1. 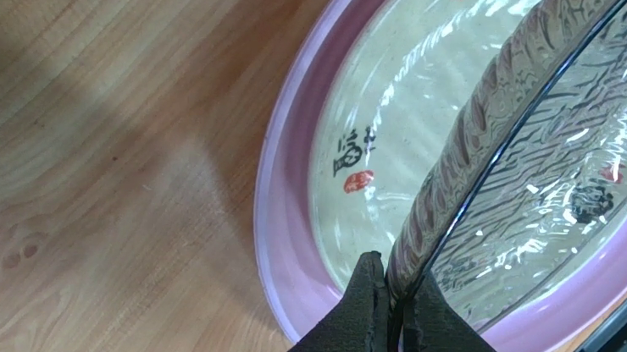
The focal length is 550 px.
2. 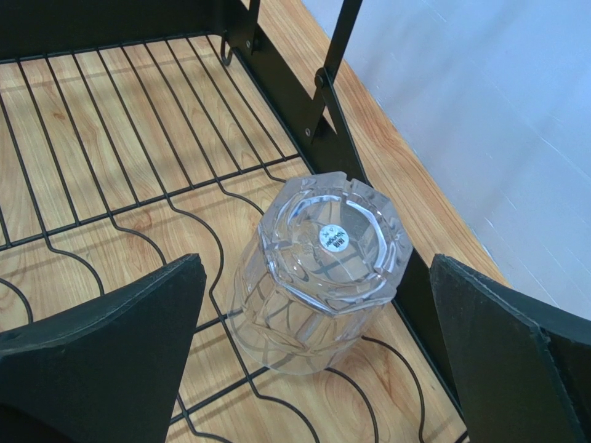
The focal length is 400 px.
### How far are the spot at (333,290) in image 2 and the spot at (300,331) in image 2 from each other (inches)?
The distance from the spot at (333,290) in image 2 to the spot at (300,331) in image 2 is 1.3 in.

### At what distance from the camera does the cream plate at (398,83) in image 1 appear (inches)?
The scene depth at the cream plate at (398,83) in image 1 is 6.6 in.

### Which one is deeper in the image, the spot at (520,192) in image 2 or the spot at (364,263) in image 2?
When the spot at (364,263) in image 2 and the spot at (520,192) in image 2 are compared by camera distance, the farther is the spot at (520,192) in image 2.

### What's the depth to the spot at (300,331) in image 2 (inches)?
The range from the camera to the spot at (300,331) in image 2 is 7.1 in.

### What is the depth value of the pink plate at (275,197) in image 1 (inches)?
The distance between the camera and the pink plate at (275,197) in image 1 comes out to 6.1 in.

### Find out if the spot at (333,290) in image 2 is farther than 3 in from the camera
Yep

